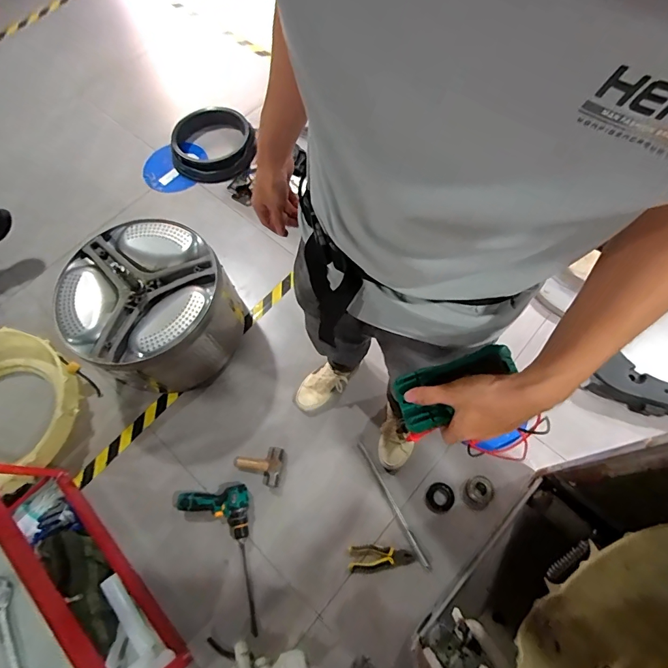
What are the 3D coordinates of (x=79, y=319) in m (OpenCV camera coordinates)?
(-0.706, -0.041, 1.104)

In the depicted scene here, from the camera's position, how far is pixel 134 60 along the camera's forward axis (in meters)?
1.960

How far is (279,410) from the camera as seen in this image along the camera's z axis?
4.219 ft

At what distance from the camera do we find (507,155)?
219 mm

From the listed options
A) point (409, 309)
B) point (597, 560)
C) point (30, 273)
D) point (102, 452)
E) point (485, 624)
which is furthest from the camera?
point (30, 273)

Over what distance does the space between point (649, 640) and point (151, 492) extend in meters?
1.248

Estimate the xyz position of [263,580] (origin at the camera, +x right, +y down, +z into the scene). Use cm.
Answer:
(-19.6, 68.4, 110.3)

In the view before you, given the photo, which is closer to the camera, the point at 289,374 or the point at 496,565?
the point at 496,565

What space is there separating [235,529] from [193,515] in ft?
0.461

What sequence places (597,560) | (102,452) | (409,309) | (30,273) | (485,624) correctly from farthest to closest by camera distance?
(30,273), (102,452), (485,624), (597,560), (409,309)

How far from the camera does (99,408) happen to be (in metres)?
1.341

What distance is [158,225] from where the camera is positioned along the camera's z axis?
121.7cm

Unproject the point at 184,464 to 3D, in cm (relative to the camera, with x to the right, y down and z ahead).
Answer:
(-46.2, 40.4, 123.2)

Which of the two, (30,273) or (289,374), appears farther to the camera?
(30,273)

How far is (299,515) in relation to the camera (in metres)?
1.159

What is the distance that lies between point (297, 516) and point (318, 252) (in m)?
0.904

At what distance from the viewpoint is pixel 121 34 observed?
1.929 m

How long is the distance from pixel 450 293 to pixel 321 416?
91.7cm

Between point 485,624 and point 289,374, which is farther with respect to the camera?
point 289,374

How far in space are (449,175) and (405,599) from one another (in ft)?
3.760

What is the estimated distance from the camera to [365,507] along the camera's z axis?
114.6cm

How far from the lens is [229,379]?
1337 mm

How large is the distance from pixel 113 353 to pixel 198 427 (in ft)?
1.201
